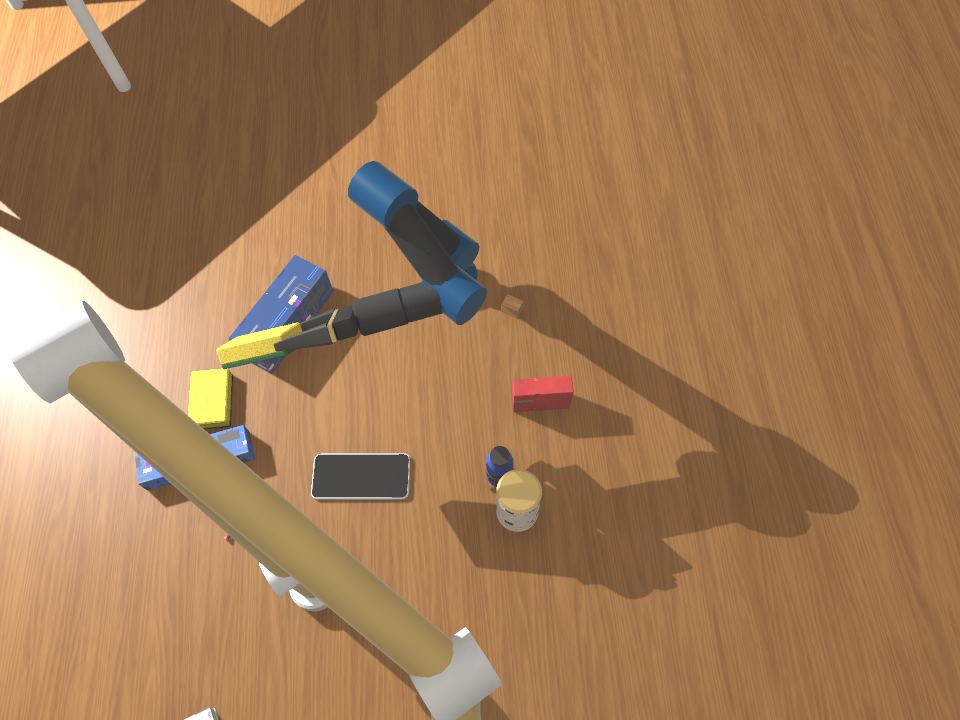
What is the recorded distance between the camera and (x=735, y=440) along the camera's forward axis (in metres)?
1.28

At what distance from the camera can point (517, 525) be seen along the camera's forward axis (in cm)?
118.3

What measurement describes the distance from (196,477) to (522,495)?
0.63 metres

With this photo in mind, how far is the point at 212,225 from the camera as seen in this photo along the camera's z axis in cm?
148.4

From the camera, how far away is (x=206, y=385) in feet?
4.31

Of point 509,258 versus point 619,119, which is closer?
point 509,258

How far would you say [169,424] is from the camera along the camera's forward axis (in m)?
0.57

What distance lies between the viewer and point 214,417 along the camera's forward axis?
128.8 centimetres

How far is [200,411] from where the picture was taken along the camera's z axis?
4.241 feet

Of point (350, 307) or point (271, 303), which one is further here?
point (271, 303)

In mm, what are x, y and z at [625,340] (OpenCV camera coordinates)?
(254, -34, 1364)

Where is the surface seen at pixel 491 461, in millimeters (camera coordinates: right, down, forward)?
(17, 153, 1176)

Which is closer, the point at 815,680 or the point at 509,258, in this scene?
the point at 815,680

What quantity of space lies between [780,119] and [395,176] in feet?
3.02

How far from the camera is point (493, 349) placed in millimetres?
1362

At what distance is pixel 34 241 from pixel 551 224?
97.6 centimetres

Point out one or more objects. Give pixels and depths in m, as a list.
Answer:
- block [512,306]: 1.367 m
- can [518,500]: 1.123 m

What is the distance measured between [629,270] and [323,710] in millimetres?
884
